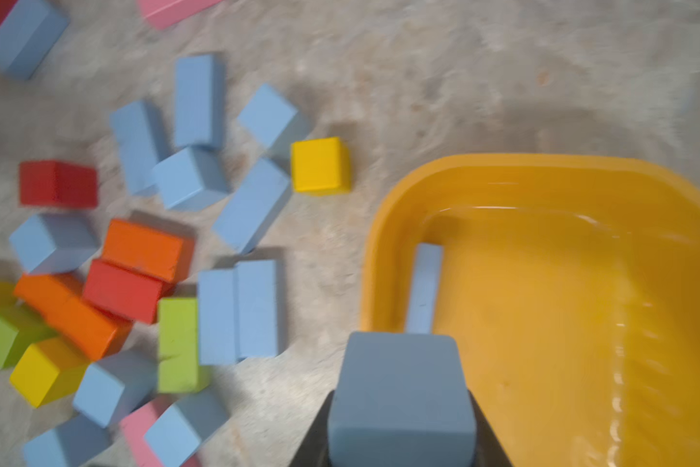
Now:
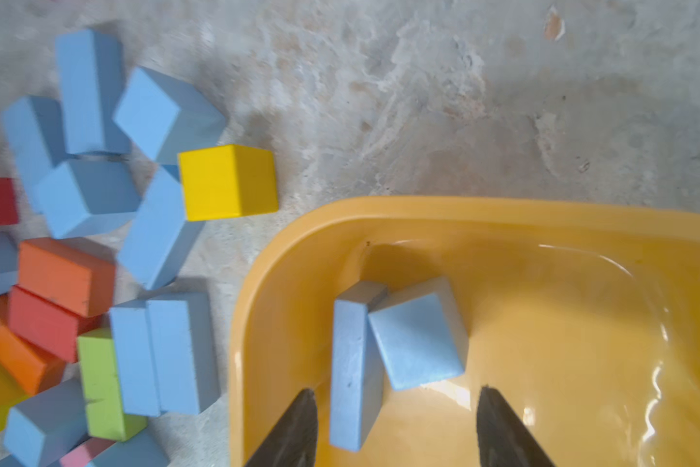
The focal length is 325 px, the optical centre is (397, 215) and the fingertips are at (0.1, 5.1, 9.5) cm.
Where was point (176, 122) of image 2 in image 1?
[291, 121]
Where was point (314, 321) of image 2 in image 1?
[395, 262]
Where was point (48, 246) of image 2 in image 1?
[134, 224]
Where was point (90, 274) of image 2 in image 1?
[180, 244]
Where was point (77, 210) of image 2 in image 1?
[192, 185]
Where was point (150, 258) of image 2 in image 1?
[242, 229]
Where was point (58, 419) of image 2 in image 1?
[133, 375]
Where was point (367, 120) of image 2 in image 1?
[422, 130]
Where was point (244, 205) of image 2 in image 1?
[342, 180]
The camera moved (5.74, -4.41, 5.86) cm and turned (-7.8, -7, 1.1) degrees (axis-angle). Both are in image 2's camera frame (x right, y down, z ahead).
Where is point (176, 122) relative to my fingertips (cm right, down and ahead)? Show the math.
Same point in image 1: (291, 121)
Lens distortion: small
With the camera's turn undone = (291, 121) rotated by (7.8, 7, -1.1) degrees = (327, 77)
Disparity in x = 327 - 176 = 151 px
Pixels from centre = 327 - 397 = -70 px
Depth = (focal length * move right - pixels from centre * move ahead) / disparity = (325 * 5.74 - (-70) * 5.86) / 151 = (1865.5 - (-410.2)) / 151 = 2275.7 / 151 = 15.1 cm
Right of the camera: about -10.3 cm
Down from the camera: about -4.1 cm
Offset = (right, down, depth) - fingertips = (-10.3, -4.1, 15.1) - (0.1, 5.1, 9.5) = (-10.4, -9.2, 5.6) cm
Is that point where the fingertips would close? no
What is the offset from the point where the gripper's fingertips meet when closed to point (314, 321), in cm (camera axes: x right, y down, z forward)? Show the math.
Same point in image 1: (395, 262)
Lens distortion: small
With the camera's turn undone = (395, 262) rotated by (7.8, 7, -1.1) degrees = (435, 217)
Disparity in x = 435 - 314 = 121 px
Pixels from centre = 435 - 397 = 38 px
Depth = (focal length * move right - pixels from centre * move ahead) / disparity = (325 * 5.74 - 38 * 5.86) / 121 = (1865.5 - 222.68) / 121 = 1642.82 / 121 = 13.6 cm
Right of the camera: about -3.5 cm
Down from the camera: about 4.1 cm
Offset = (right, down, depth) - fingertips = (-3.5, 4.1, 13.6) - (0.1, 5.1, 9.5) = (-3.6, -1.0, 4.1) cm
Is that point where the fingertips would close? no
